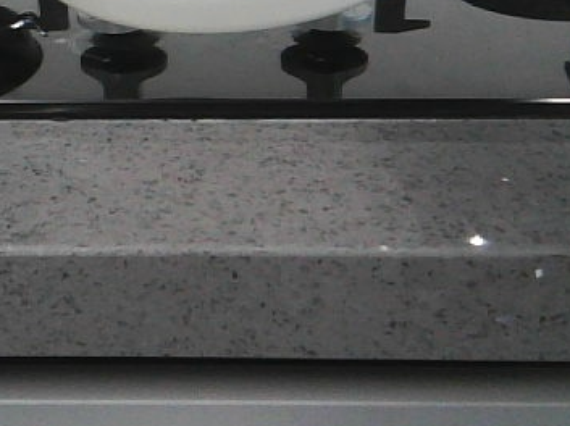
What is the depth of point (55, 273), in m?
0.236
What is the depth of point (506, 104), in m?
0.309
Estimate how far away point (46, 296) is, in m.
0.239
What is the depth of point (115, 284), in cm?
23.7
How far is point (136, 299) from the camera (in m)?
0.239
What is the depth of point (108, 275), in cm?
23.6
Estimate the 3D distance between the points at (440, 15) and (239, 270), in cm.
65.1
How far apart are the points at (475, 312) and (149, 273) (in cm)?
9.9
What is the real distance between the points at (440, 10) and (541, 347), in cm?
62.1
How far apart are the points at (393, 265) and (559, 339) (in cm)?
5.9
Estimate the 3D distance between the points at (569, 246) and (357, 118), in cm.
9.7
